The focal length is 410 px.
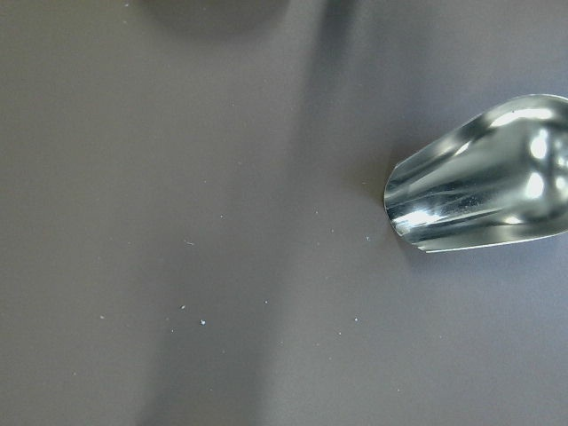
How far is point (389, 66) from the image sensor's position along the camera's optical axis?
1.052 feet

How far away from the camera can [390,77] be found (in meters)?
0.320

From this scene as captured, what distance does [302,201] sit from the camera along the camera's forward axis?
0.318 meters

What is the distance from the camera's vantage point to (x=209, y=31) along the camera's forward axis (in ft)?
1.070

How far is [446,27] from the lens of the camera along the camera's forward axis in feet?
1.055

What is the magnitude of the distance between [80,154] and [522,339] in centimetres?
37.2

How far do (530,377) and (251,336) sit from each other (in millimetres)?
214

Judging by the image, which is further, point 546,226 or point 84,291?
point 84,291

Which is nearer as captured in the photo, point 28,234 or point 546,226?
point 546,226

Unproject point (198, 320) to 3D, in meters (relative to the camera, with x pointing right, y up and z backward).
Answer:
(-0.066, -0.084, -0.316)

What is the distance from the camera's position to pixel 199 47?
326mm

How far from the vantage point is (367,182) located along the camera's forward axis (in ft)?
1.040

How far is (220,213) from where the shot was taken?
0.319 meters

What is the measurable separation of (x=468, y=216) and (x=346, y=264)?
9.5cm

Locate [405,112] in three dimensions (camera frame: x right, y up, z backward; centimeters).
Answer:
(9.4, 7.7, -31.9)

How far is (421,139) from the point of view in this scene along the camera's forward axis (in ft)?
1.042

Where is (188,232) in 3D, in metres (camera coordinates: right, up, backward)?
(-0.075, -0.016, -0.319)

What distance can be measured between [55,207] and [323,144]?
218 millimetres

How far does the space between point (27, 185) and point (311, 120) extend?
23.3 cm

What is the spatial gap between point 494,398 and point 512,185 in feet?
0.528
